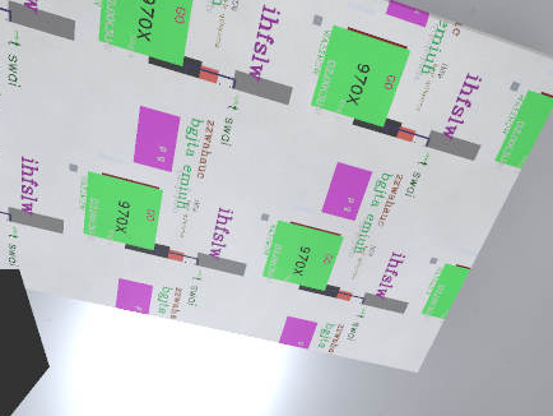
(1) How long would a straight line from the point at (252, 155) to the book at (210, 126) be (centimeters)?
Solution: approx. 1.7 cm
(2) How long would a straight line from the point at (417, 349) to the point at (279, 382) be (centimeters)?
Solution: approx. 7.6 cm
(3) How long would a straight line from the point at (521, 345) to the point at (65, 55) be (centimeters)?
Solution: approx. 23.2 cm
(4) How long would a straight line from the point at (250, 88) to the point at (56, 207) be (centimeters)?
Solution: approx. 8.5 cm
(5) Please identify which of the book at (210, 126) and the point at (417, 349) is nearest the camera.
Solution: the book at (210, 126)
